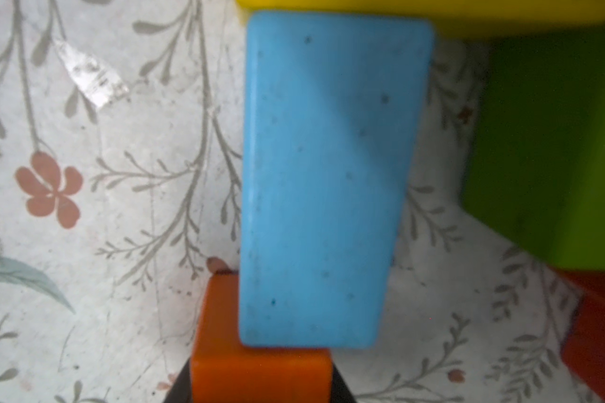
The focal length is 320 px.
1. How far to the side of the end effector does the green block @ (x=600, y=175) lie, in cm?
Right 5.7 cm
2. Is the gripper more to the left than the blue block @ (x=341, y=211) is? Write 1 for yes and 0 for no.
1
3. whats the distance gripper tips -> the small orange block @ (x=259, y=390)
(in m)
Approx. 0.031 m
